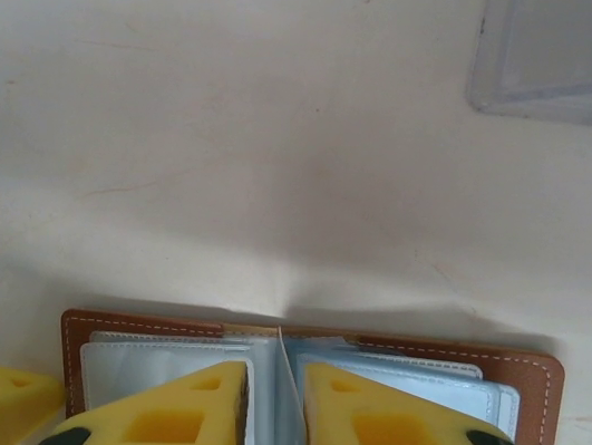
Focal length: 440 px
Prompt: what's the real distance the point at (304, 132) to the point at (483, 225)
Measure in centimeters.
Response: The distance from the point at (304, 132) to the point at (483, 225) is 5.9 cm.

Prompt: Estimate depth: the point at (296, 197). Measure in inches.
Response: The point at (296, 197) sits 5.3 in from the camera.

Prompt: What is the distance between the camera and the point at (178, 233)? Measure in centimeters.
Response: Measured from the camera, the point at (178, 233) is 14.2 cm away.

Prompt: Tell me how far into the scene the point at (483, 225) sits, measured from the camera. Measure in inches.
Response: From where the picture was taken, the point at (483, 225) is about 5.1 in away.

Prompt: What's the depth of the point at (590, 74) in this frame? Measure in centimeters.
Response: From where the picture was taken, the point at (590, 74) is about 12.2 cm away.

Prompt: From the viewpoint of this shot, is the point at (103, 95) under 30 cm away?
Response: Yes

